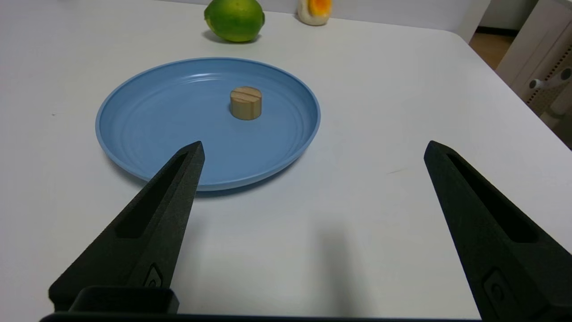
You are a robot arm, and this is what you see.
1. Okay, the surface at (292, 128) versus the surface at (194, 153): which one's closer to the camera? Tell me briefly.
The surface at (194, 153).
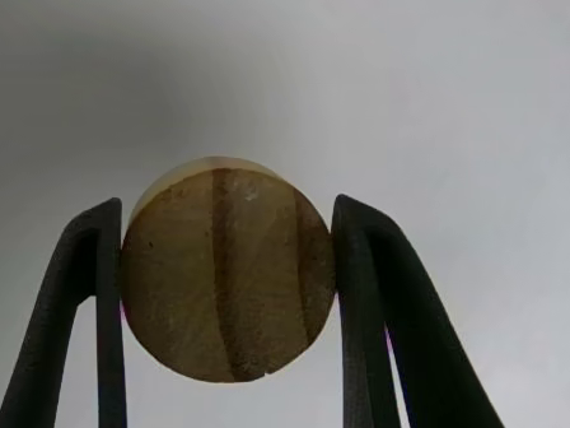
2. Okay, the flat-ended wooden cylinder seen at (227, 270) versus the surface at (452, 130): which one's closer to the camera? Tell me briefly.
The flat-ended wooden cylinder seen at (227, 270).
